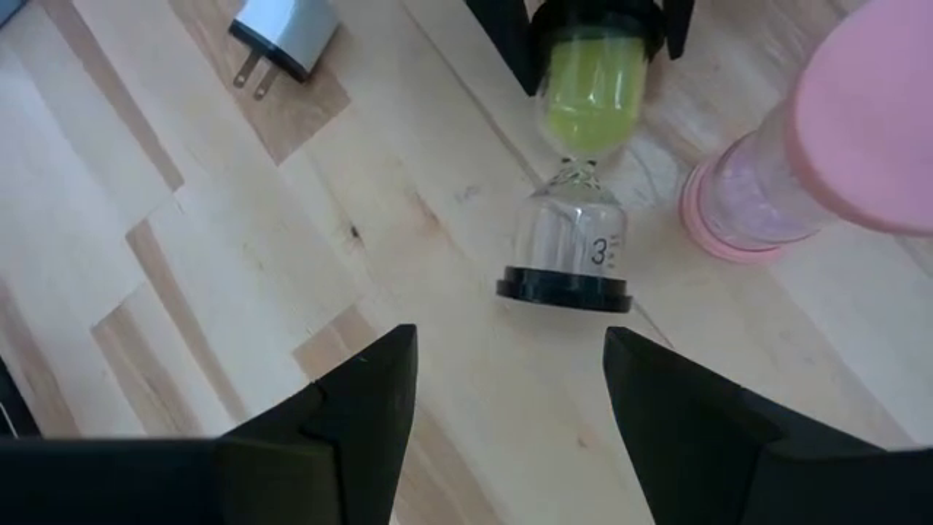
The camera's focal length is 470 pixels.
1. Reading the picture like a line of English text, which of the small white charger at <286, 28> or the pink hourglass at <834, 161> would you reach last?
a) the small white charger
b) the pink hourglass
b
2. If this photo were mirrored by mistake, on which side of the small white charger at <286, 28> would the pink hourglass at <834, 161> appear, left or right?
a) right
b) left
b
3. If something moved straight from the lens to each object at the same pace, which trip, to the small white charger at <286, 28> or the pink hourglass at <834, 161>, would be quicker?
a) the pink hourglass
b) the small white charger
a
